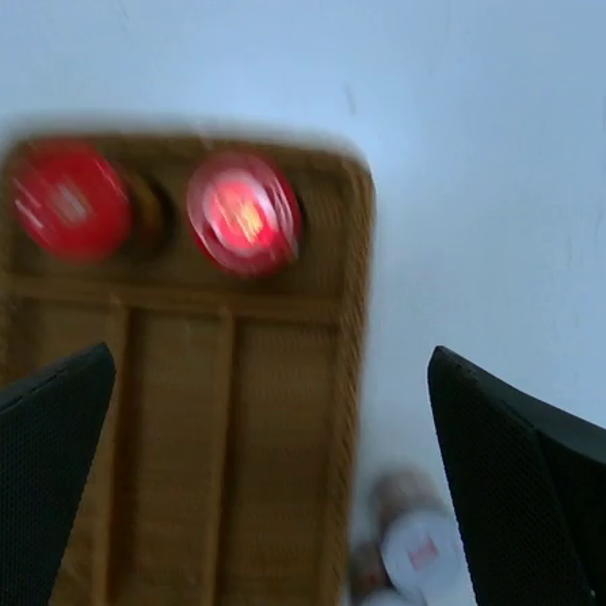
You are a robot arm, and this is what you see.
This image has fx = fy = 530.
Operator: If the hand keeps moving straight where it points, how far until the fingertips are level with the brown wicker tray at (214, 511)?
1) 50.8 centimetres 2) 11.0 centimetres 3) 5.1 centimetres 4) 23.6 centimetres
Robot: 3)
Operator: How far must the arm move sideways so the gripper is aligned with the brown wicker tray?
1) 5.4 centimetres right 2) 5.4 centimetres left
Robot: 2)
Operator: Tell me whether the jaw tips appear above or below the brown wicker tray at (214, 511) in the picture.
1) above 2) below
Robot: 1)
